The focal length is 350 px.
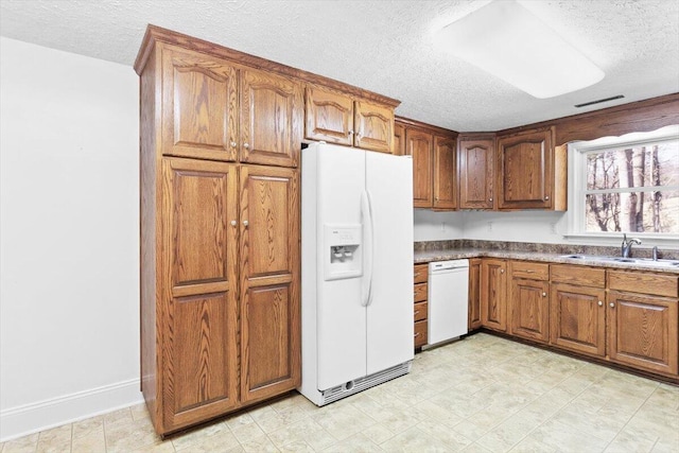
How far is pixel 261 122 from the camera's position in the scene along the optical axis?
2.38 metres

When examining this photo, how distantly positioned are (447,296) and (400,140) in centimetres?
168

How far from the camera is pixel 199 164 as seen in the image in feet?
7.05

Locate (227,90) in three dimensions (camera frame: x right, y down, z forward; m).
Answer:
(-0.71, -0.86, 2.24)

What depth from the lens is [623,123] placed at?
10.7 ft

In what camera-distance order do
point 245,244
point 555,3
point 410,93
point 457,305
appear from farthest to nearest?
1. point 457,305
2. point 410,93
3. point 245,244
4. point 555,3

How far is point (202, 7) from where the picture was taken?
1.79 m

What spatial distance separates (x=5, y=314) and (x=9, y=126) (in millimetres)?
1126

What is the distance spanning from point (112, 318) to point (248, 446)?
4.18 ft

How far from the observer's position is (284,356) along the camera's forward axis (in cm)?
250

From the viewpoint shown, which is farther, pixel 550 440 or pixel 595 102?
pixel 595 102

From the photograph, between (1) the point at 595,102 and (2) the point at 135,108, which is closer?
(2) the point at 135,108

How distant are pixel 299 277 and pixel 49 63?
6.88ft

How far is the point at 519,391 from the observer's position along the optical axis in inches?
105

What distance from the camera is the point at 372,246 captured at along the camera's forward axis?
263 centimetres

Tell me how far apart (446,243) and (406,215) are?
1907mm

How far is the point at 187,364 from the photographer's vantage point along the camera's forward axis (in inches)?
83.3

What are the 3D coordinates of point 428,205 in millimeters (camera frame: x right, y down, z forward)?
(993, -238, 3977)

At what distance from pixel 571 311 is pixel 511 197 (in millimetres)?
1370

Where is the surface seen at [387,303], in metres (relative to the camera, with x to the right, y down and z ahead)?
(0.38, 0.61, 2.77)

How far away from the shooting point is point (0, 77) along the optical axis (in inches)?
82.5

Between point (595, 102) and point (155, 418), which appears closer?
point (155, 418)

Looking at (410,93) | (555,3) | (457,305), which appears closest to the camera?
(555,3)
